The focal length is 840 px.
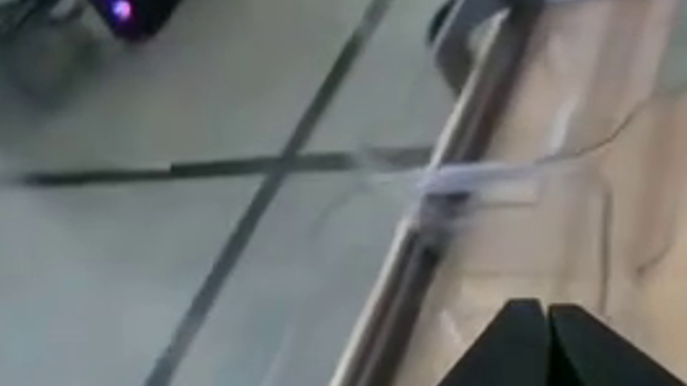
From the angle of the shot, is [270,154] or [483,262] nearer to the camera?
[483,262]

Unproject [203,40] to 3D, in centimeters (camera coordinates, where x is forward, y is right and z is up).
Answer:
(347.1, -54.1, 60.8)

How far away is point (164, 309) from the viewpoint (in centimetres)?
234.8

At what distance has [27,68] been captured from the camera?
155.21 inches

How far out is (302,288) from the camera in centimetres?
210.2

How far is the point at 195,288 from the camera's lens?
233.6 centimetres

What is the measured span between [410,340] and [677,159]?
8.02 inches

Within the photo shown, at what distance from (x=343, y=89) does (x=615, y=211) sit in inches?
85.69

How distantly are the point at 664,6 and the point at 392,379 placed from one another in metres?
0.351

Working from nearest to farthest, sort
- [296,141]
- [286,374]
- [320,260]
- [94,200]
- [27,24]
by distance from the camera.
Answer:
1. [286,374]
2. [320,260]
3. [296,141]
4. [94,200]
5. [27,24]

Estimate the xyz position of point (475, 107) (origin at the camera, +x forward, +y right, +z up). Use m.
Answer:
(0.632, 0.101, 0.065)

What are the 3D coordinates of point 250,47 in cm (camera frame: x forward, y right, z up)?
(319.9, -33.1, 53.5)

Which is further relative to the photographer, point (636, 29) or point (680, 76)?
point (636, 29)

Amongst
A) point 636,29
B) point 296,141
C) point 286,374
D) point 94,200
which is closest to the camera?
point 636,29

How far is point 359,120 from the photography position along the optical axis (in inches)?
97.99

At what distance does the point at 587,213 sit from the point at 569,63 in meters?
0.160

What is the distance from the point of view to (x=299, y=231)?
226.9 centimetres

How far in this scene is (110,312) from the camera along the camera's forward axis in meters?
2.473

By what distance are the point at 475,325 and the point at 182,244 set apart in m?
2.092

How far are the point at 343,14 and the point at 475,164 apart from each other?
2.498 meters

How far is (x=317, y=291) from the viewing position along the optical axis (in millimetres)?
2063

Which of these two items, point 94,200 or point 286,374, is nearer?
point 286,374

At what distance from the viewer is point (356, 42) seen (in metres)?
2.827
